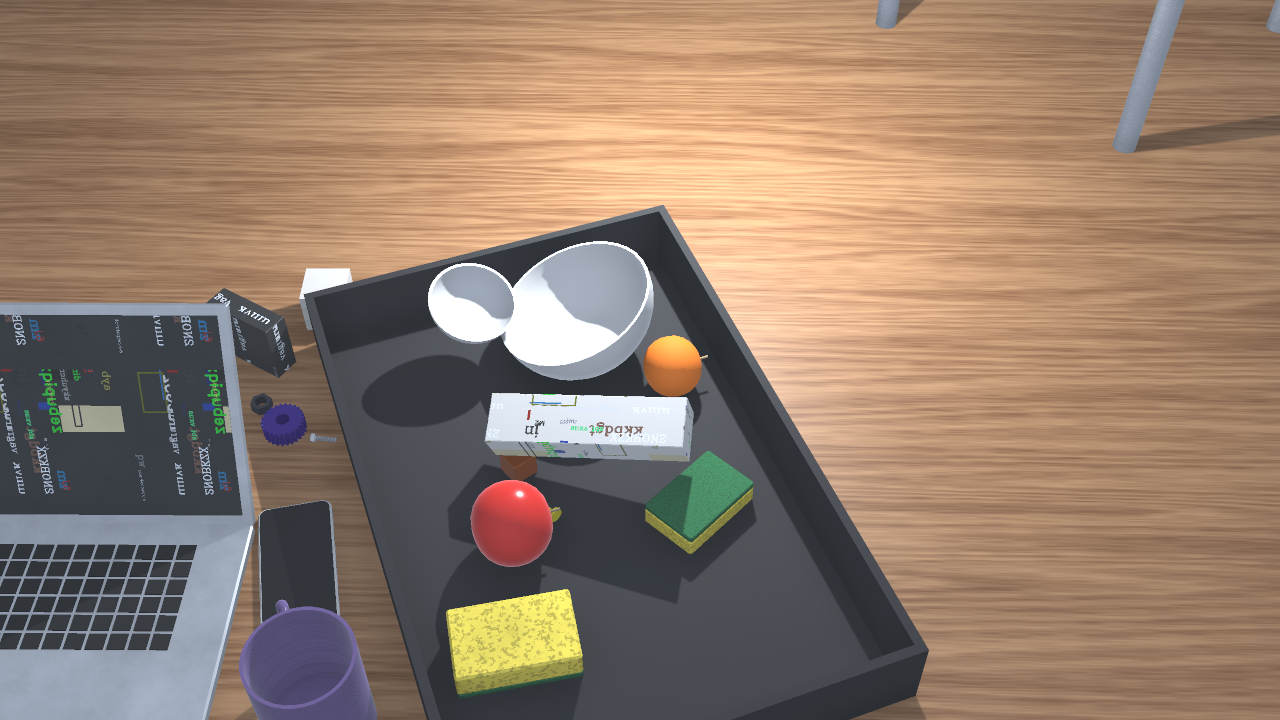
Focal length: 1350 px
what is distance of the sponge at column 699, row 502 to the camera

From where the picture was taken, the sponge at column 699, row 502 is about 1.27 meters away.

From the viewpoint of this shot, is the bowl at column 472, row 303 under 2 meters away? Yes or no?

yes

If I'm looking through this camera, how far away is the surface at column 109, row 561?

The z-distance from the camera to the surface at column 109, row 561 is 1.24 meters.

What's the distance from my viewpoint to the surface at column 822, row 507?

As far as I can tell, the surface at column 822, row 507 is 1.23 meters from the camera.

